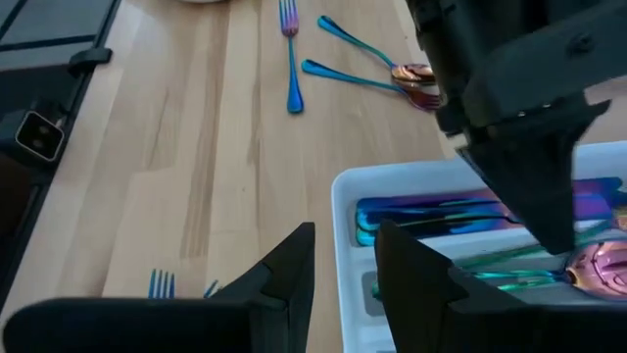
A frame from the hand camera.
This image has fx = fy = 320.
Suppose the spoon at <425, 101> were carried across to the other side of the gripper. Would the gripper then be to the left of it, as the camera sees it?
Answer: no
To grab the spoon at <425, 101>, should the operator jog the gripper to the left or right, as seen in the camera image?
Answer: right
